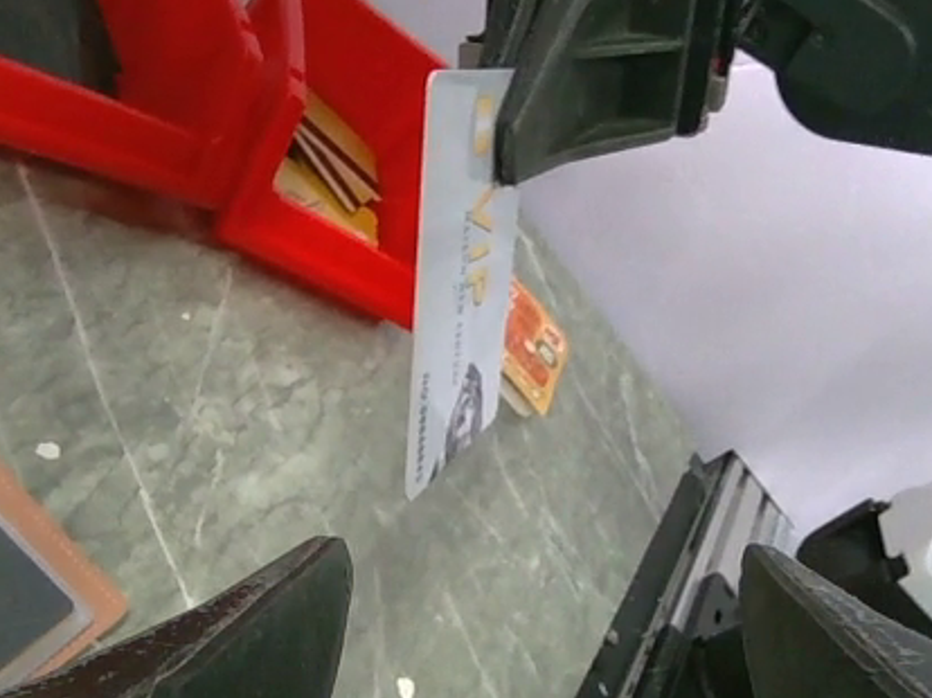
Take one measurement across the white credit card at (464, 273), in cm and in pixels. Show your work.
Actual span ≈ 8.2 cm
Edge pixels: (454, 458), (477, 71)
Apparent span = √((477 − 454)² + (458 − 71)²) = 388 px
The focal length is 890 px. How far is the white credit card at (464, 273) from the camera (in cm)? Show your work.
Distance from the camera = focal length × actual span / apparent span = 890 × 8.2 / 388 = 18.8 cm
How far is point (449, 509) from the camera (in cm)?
43.9
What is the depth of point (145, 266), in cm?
36.8
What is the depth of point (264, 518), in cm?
34.9
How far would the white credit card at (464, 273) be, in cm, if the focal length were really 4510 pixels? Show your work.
Distance from the camera = focal length × actual span / apparent span = 4510 × 8.2 / 388 = 95.3 cm
